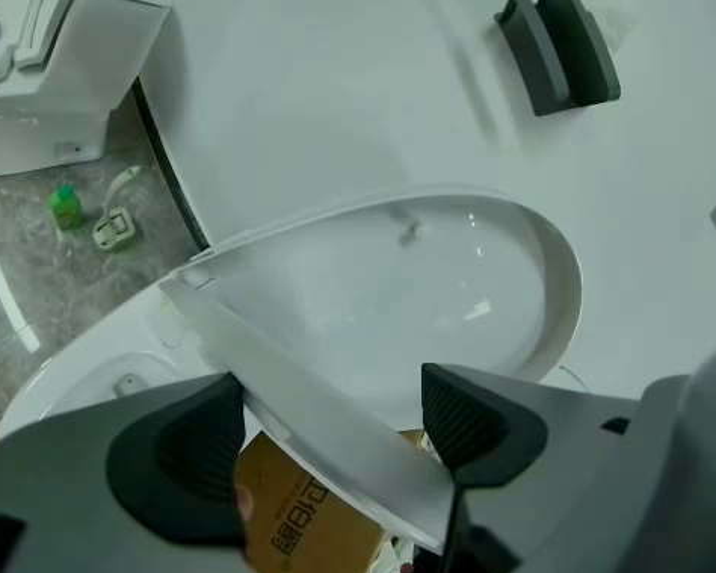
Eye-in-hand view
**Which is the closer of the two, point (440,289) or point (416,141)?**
Point (440,289).

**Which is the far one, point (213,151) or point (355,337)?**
Point (213,151).

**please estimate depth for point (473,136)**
11.4in.

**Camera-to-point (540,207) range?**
12.1in.

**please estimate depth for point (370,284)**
11.1in.

